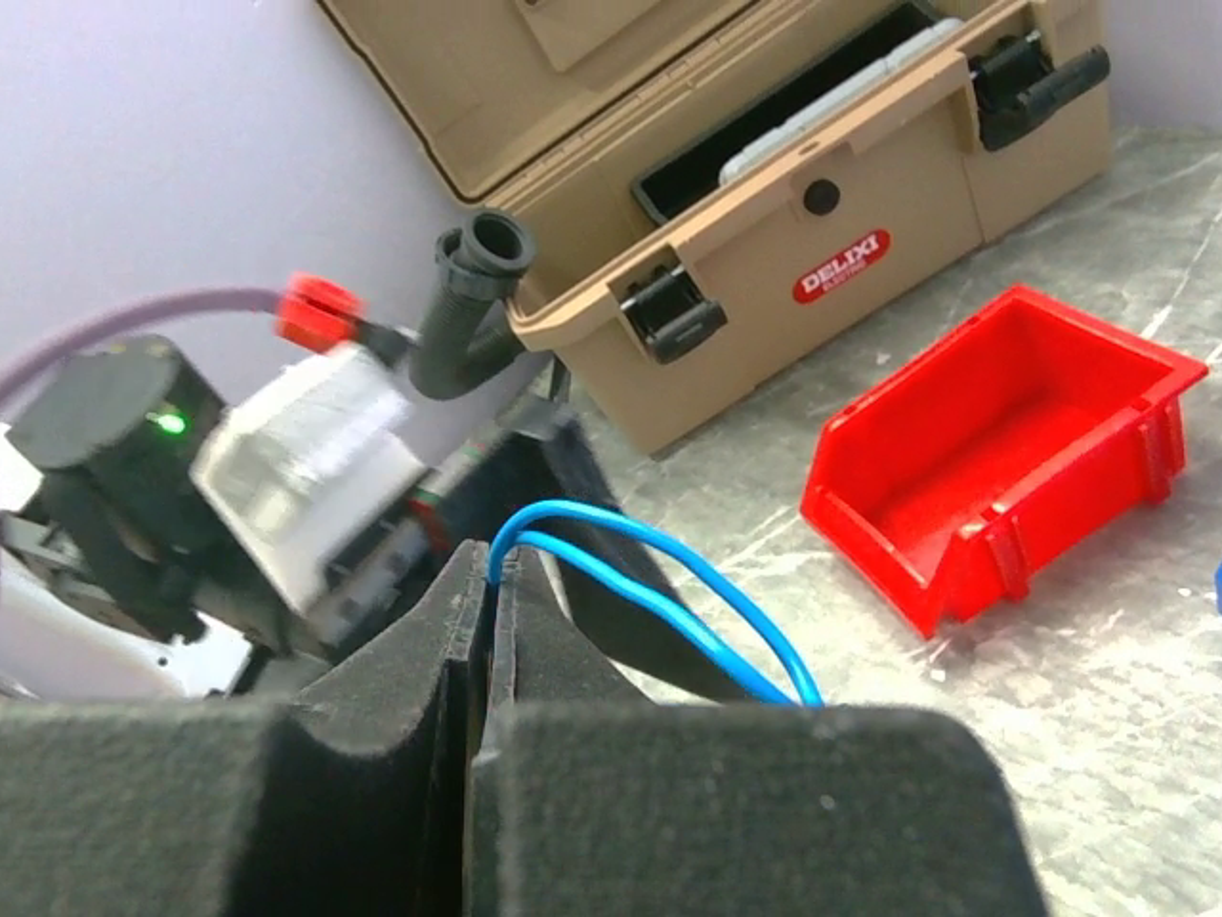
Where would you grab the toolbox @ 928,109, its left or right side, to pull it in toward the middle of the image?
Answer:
left
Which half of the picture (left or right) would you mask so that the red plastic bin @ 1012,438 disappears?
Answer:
right
